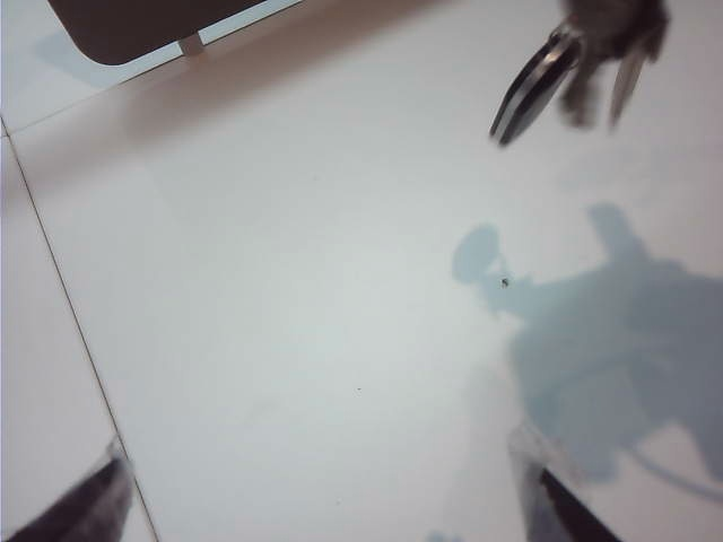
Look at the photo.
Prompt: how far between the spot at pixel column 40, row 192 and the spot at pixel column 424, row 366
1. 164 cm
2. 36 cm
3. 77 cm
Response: 2.

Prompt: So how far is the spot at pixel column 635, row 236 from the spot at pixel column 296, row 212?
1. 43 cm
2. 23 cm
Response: 2.

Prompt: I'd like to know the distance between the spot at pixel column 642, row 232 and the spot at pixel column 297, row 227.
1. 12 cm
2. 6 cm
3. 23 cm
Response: 3.

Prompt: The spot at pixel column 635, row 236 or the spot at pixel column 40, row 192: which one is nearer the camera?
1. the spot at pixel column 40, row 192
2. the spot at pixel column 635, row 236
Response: 2.

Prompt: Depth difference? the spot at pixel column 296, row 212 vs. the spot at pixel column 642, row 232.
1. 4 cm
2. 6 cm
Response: 2.

